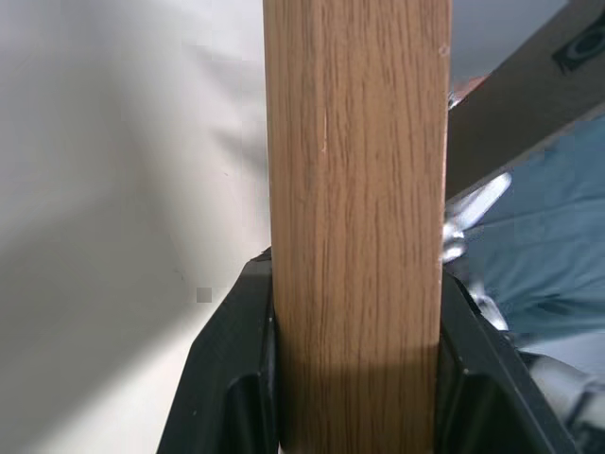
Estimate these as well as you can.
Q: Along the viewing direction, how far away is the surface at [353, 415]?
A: approximately 2.4 inches
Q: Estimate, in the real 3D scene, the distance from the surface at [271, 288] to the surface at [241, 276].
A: approximately 0.3 inches
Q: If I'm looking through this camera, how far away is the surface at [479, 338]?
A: approximately 2.4 inches
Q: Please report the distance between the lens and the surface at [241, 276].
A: approximately 3.0 inches
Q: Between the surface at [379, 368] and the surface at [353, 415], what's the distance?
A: approximately 0.4 inches
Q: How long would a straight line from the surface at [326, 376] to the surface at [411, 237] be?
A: approximately 1.0 inches
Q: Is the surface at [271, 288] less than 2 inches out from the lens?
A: nope
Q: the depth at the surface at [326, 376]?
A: approximately 2.4 inches
